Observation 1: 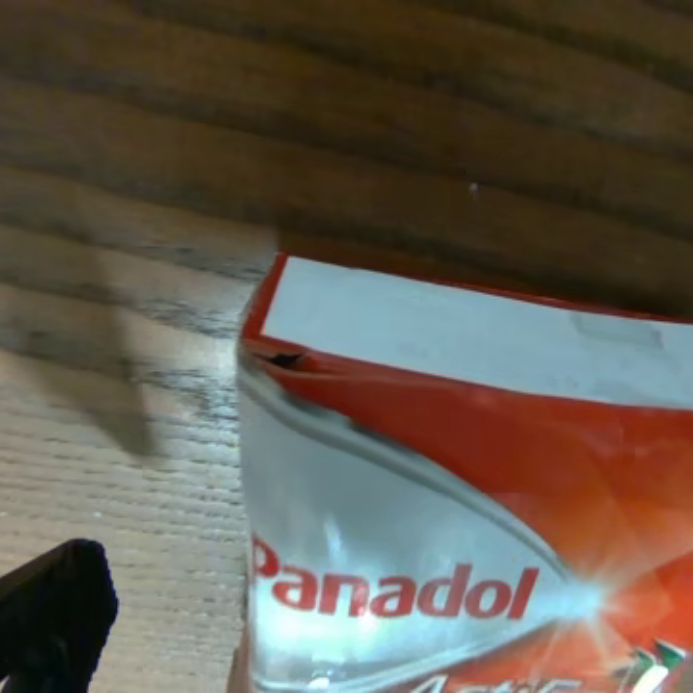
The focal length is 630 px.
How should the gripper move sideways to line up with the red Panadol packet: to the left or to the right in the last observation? right
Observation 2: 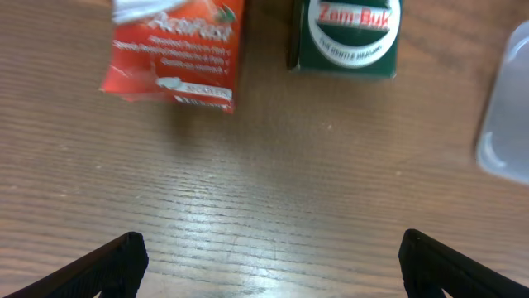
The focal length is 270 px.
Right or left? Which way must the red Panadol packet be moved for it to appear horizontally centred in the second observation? right
